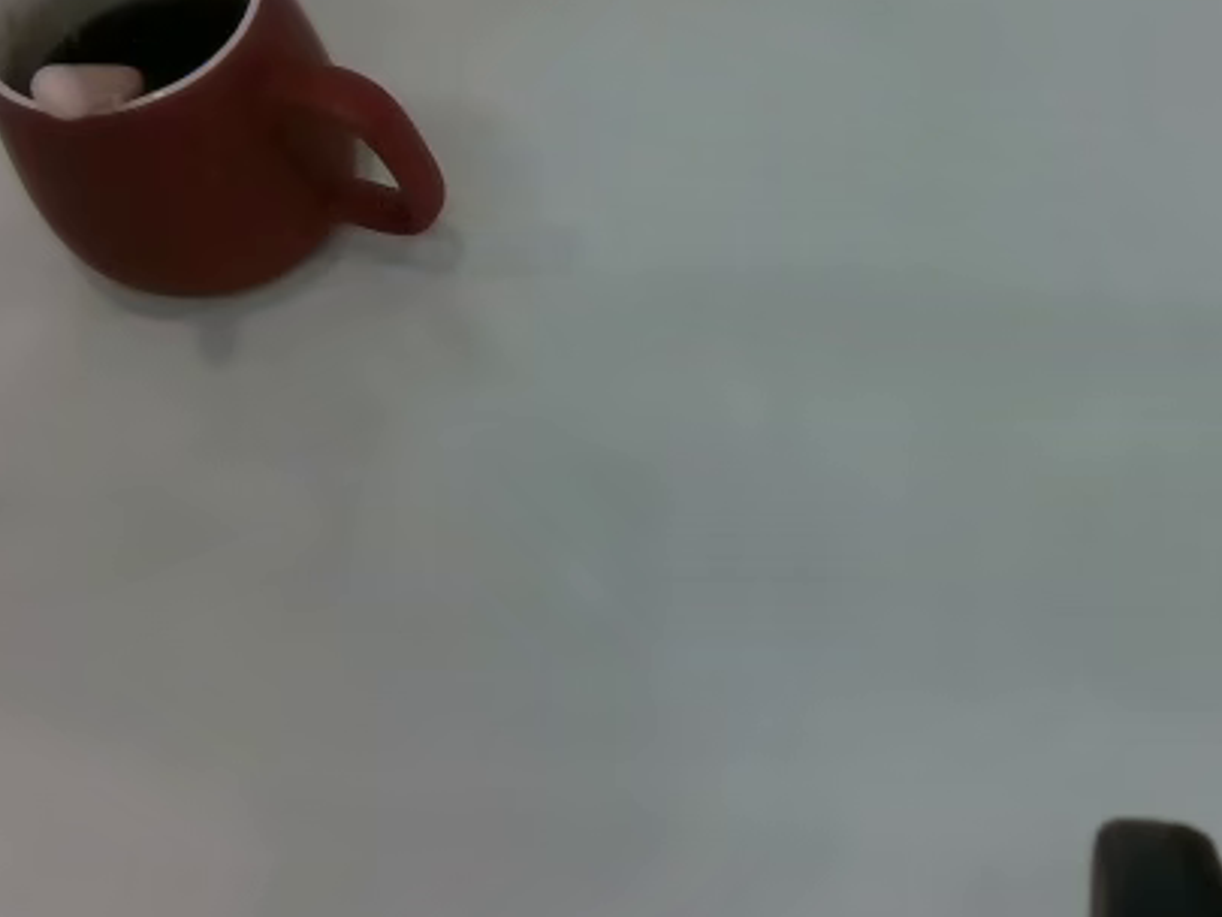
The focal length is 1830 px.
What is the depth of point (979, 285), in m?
0.57
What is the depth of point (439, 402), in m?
0.55
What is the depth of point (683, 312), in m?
0.57
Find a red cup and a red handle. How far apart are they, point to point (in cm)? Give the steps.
Red cup: pixel (200, 188), depth ≈ 52.2 cm
Red handle: pixel (399, 209), depth ≈ 55.5 cm
Offset across the image ≈ 4.8 cm
Depth offset = 55.5 - 52.2 = 3.3 cm
Total distance = √(offset across the image² + depth offset²) = √(4.8² + 3.3²) = 5.8 cm
